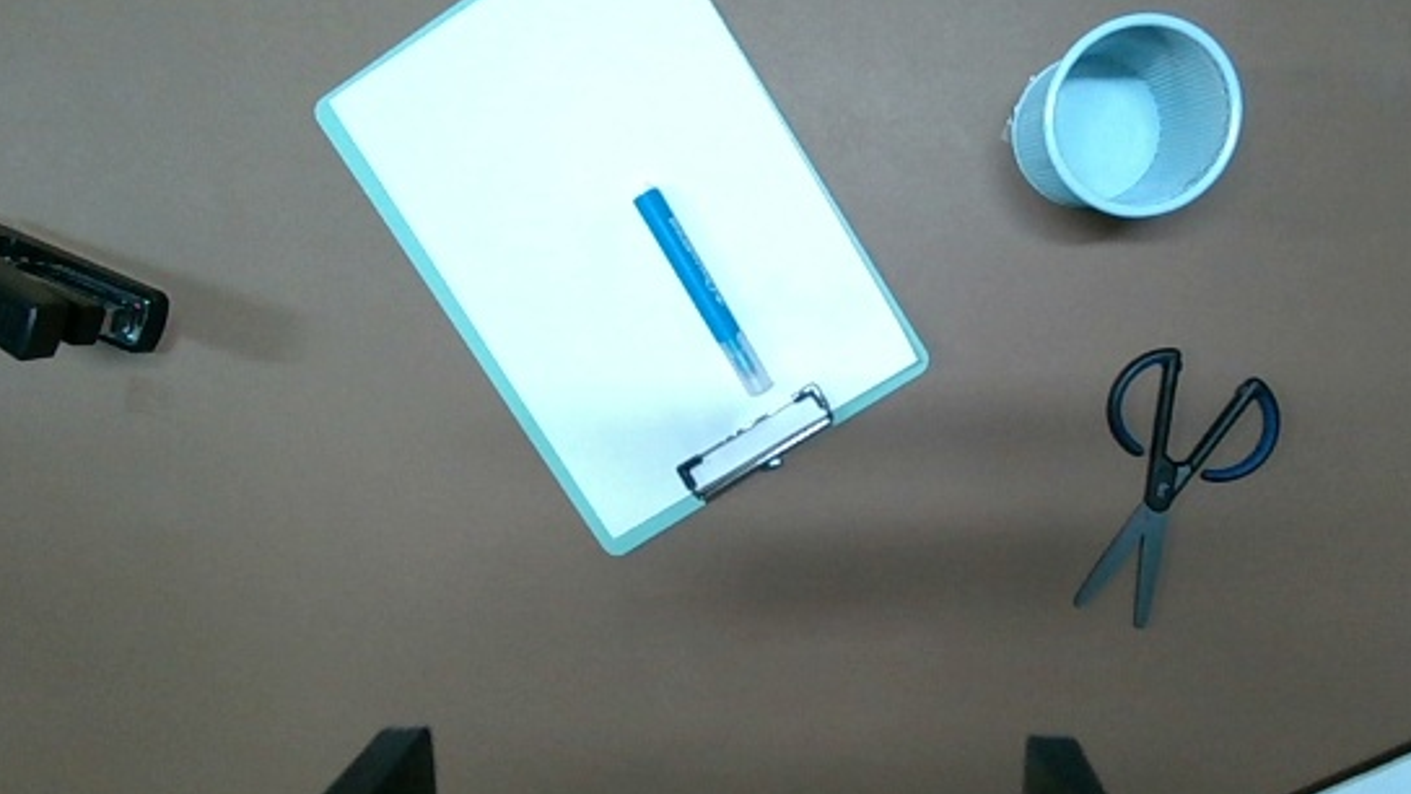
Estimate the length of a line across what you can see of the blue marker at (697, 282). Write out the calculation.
True span ≈ 12.8 cm
Endpoints: (644, 192), (761, 391)
Span in pixels = sqrt((761 - 644)^2 + (391 - 192)^2) = 231 px
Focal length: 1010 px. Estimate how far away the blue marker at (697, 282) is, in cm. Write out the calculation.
Distance = focal length * true span / span in pixels = 1010 * 12.8 / 231 = 56.0 cm
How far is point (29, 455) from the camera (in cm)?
60.2
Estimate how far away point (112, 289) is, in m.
0.572
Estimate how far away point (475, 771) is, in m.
0.623
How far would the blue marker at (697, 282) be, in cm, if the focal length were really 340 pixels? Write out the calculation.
Distance = focal length * true span / span in pixels = 340 * 12.8 / 231 = 18.8 cm
